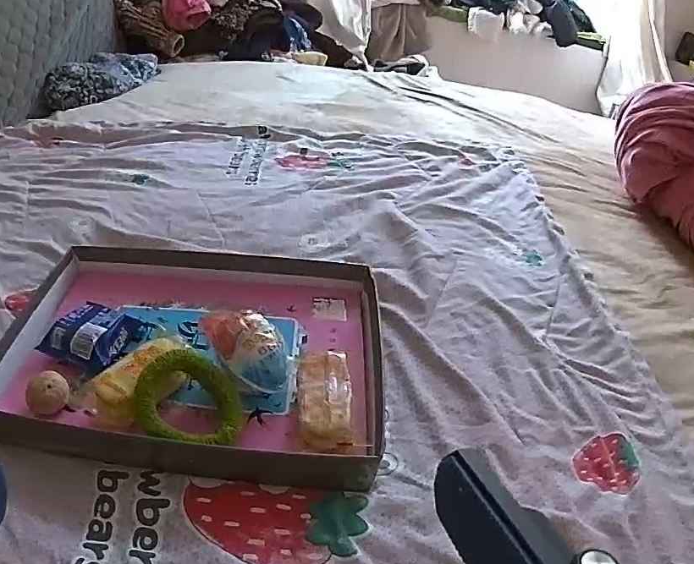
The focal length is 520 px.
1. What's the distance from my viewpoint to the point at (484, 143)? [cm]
99cm
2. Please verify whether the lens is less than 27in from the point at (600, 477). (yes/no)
yes
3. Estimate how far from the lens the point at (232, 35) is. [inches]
68in
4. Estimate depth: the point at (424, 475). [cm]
34cm
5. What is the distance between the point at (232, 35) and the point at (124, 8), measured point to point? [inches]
16in
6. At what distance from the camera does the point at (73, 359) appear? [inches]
15in
